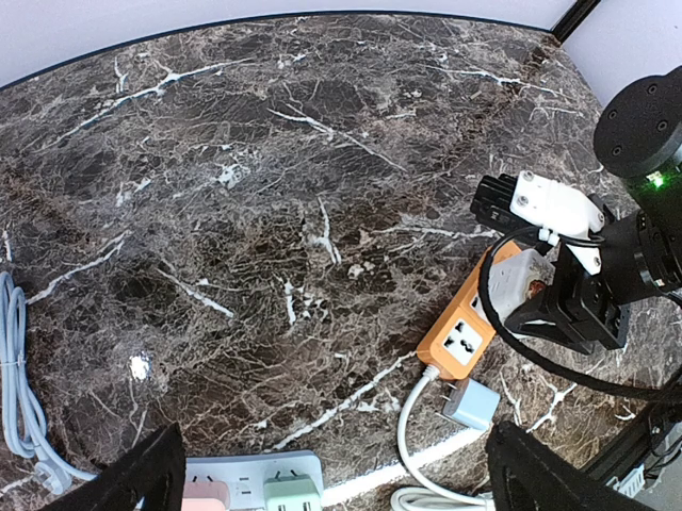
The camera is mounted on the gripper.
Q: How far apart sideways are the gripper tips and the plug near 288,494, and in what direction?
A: That's 3.4 centimetres left.
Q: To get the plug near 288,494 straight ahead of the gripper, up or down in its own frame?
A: Move the gripper down.
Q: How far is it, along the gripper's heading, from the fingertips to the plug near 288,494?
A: The plug near 288,494 is 7.2 centimetres ahead.
